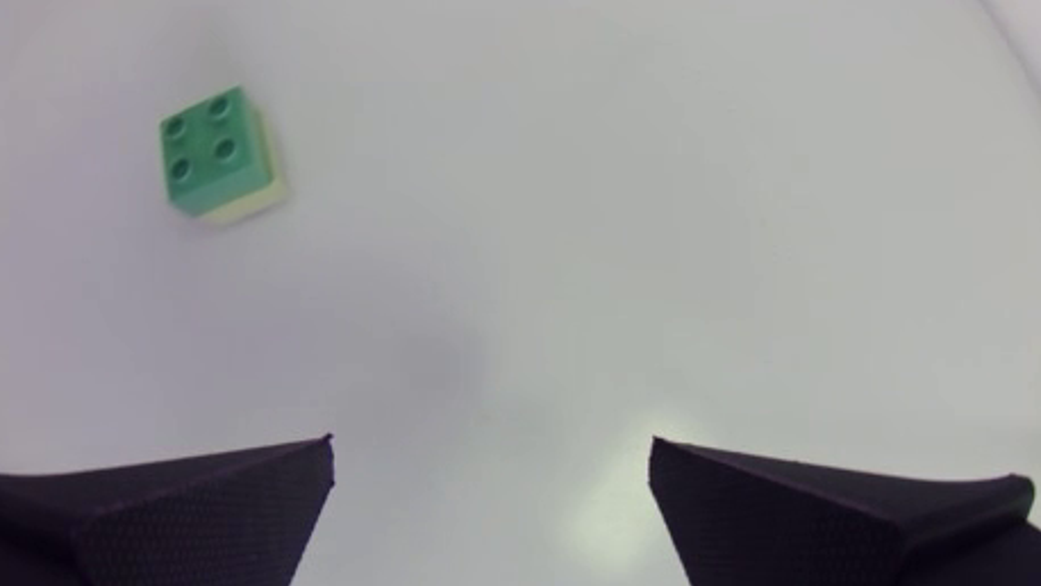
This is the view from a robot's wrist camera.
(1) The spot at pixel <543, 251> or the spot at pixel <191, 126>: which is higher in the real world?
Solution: spot at pixel <191, 126>
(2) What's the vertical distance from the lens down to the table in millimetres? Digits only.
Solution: 187
